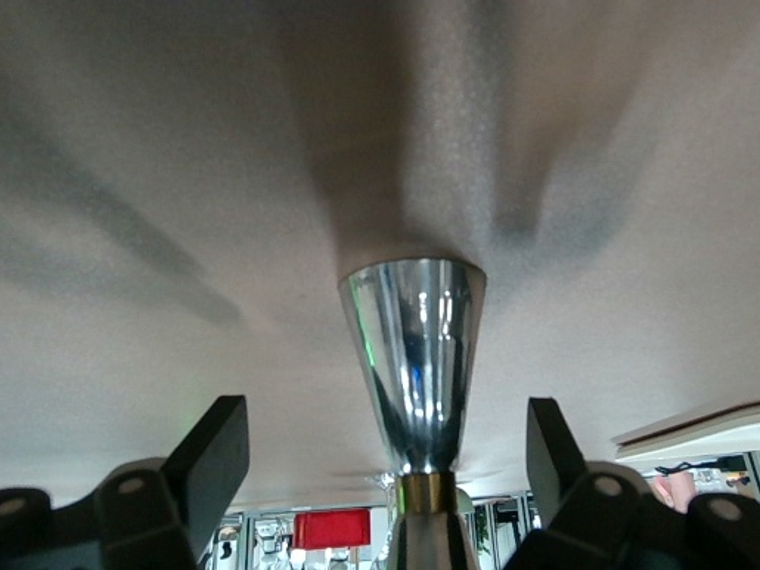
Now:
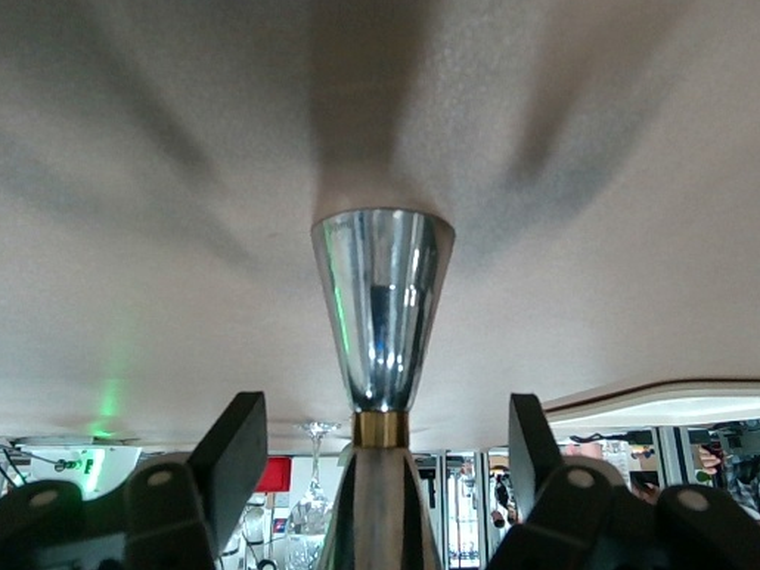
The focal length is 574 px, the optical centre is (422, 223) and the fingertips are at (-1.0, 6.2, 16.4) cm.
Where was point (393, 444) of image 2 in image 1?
[439, 508]
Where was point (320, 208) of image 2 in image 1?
[343, 265]
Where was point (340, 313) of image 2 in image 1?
[373, 370]
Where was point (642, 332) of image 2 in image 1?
[711, 356]
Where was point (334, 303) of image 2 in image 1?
[366, 360]
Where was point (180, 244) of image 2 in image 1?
[212, 314]
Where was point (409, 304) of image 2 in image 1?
[444, 353]
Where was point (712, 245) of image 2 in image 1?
out of view
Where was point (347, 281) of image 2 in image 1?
[377, 336]
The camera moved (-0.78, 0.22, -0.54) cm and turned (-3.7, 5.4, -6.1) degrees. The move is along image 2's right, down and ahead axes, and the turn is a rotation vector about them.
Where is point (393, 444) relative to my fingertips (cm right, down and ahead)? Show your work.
Match in image 1: (439, 508)
Lens distortion: small
Without the rotation = (439, 508) rotated by (3.7, -5.4, 6.1) degrees = (357, 462)
Parallax in x = 357 − 393 = -36 px
Pixels from centre = 357 − 422 = -65 px
Depth = (focal length × move right − pixels from centre × move ahead) / parallax = (574 × (-0.78) − (-65) × (-0.54)) / (-36) = (-447.72 − 35.1) / (-36) = -482.82 / (-36) = 13.4 cm
Right of the camera = (x − centre x) × depth / focal length = (393 − 422) × 13.4 / 574 = -0.7 cm
Down from the camera = (y − centre y) × depth / focal length = (444 − 223) × 13.4 / 574 = 5.2 cm
From the fingertips = (right, down, depth) − fingertips = (-0.7, 5.2, 13.4) − (-1.0, 6.2, 16.4) = (0.3, -1.0, -3.0) cm
Between the fingers? maybe
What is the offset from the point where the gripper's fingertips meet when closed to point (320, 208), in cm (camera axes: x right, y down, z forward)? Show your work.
Match in image 1: (343, 265)
Lens distortion: small
Without the rotation = (343, 265) rotated by (3.7, -5.4, 6.1) degrees = (285, 217)
Parallax in x = 285 − 320 = -35 px
Pixels from centre = 285 − 422 = -137 px
Depth = (focal length × move right − pixels from centre × move ahead) / parallax = (574 × (-0.78) − (-137) × (-0.54)) / (-35) = (-447.72 − 73.98) / (-35) = -521.7 / (-35) = 14.9 cm
Right of the camera = (x − centre x) × depth / focal length = (320 − 422) × 14.9 / 574 = -2.6 cm
Down from the camera = (y − centre y) × depth / focal length = (208 − 223) × 14.9 / 574 = -0.4 cm
From the fingertips = (right, down, depth) − fingertips = (-2.6, -0.4, 14.9) − (-1.0, 6.2, 16.4) = (-1.6, -6.6, -1.5) cm
Between the fingers? no
